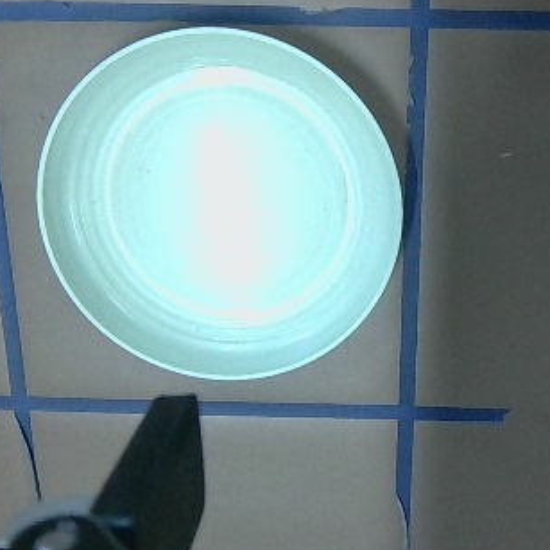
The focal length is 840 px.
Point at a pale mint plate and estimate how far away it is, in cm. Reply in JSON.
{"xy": [223, 212], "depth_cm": 47.0}
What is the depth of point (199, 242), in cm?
47.5
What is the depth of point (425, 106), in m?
0.458
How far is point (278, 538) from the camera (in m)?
0.543
